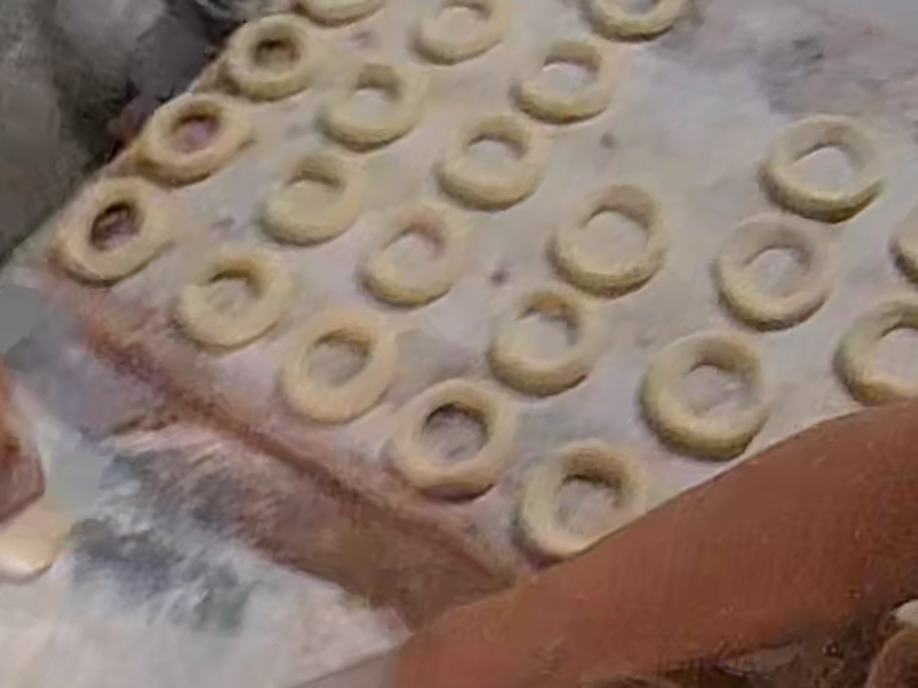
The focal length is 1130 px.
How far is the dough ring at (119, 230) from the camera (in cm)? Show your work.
Opposite edges: (53, 232), (171, 232)
Physical span ≈ 7.0 cm
Span in pixels = 171 − 53 = 118 px
Distance = focal length × physical span / span in pixels = 1130 × 7.0 / 118 = 67.0 cm
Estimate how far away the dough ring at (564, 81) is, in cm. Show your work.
Opposite edges: (516, 81), (616, 81)
Physical span ≈ 6.2 cm
Span in pixels = 616 − 516 = 100 px
Distance = focal length × physical span / span in pixels = 1130 × 6.2 / 100 = 70.1 cm
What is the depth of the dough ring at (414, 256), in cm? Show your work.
Opposite edges: (364, 258), (466, 258)
Physical span ≈ 5.8 cm
Span in pixels = 466 − 364 = 102 px
Distance = focal length × physical span / span in pixels = 1130 × 5.8 / 102 = 64.3 cm
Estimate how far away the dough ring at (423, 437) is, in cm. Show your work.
Opposite edges: (387, 443), (514, 443)
Physical span ≈ 6.7 cm
Span in pixels = 514 − 387 = 127 px
Distance = focal length × physical span / span in pixels = 1130 × 6.7 / 127 = 59.6 cm
